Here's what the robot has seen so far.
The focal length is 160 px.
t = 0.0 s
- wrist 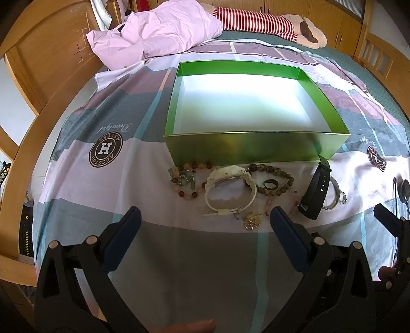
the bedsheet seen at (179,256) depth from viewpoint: 6.6 inches.
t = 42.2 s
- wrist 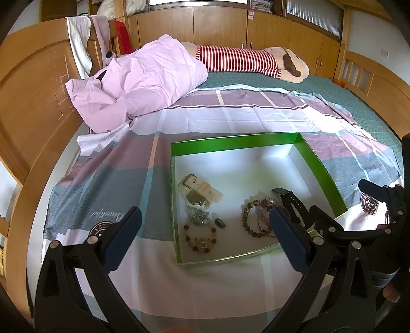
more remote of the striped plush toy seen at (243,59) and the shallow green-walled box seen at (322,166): The striped plush toy.
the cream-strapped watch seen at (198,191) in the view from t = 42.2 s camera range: 9.1 inches.
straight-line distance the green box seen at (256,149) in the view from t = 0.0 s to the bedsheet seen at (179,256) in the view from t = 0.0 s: 6.6 inches.
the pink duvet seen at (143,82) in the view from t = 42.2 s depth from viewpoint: 17.9 inches.
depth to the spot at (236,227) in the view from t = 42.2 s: 9.7 inches.
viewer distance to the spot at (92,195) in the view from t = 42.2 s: 10.6 inches.
